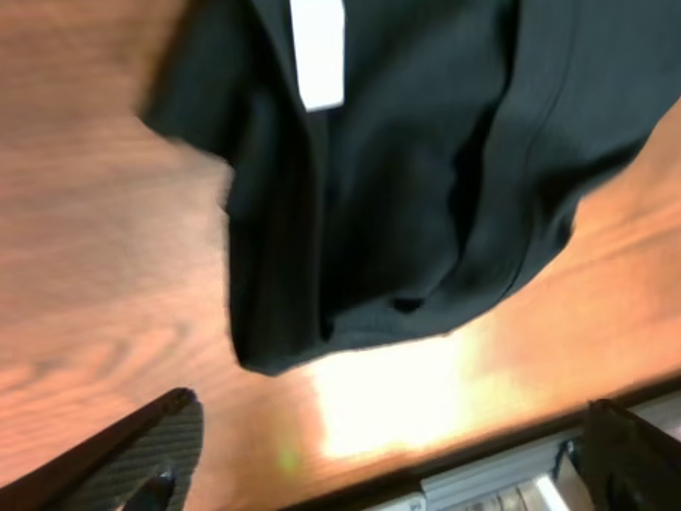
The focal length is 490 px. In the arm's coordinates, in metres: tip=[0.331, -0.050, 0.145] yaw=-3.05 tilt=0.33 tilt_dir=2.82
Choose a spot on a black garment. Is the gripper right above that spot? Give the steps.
Black garment: pixel (405, 194)
Going straight down, the gripper lands at: (292, 132)
Offset right in the image ≈ 0.032 m
Offset up in the image ≈ -0.001 m
Image right, in the arm's axes = (cos(yaw), sin(yaw)) = (cos(-3.05), sin(-3.05)) = (-0.996, -0.091)
Image up, in the arm's axes = (-sin(yaw), cos(yaw)) = (0.091, -0.996)
Move = offset right · image right + offset up · image up = 0.032 · (-0.996, -0.091) + (-0.001) · (0.091, -0.996) = (-0.032, -0.002) m
New position = tip + move = (0.331, -0.050) + (-0.032, -0.002) = (0.299, -0.052) m
Length of the move = √((-0.032)² + (-0.002)²) = 0.032 m
Lined up (within 0.02 m)? 0.032 ≥ 0.02, so no
